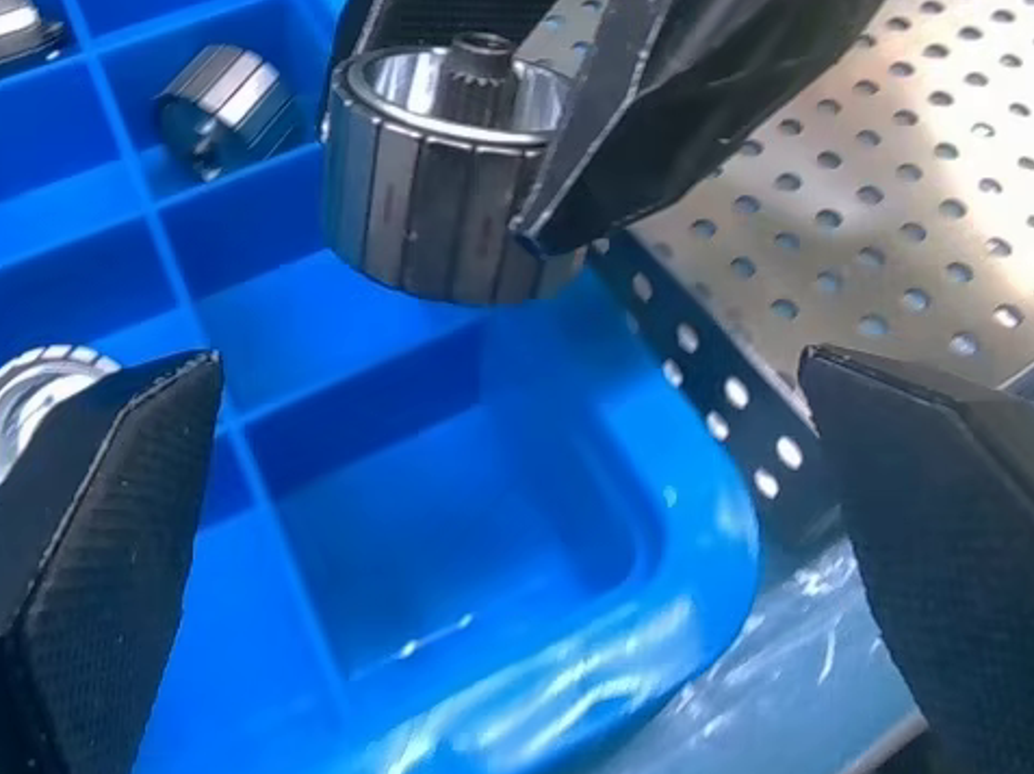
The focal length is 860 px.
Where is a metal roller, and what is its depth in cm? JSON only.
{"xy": [434, 131], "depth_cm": 9.8}
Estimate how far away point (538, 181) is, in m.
0.09
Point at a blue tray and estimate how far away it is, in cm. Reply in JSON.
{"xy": [477, 538], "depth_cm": 17.8}
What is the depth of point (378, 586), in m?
0.17
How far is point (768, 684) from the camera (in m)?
0.17
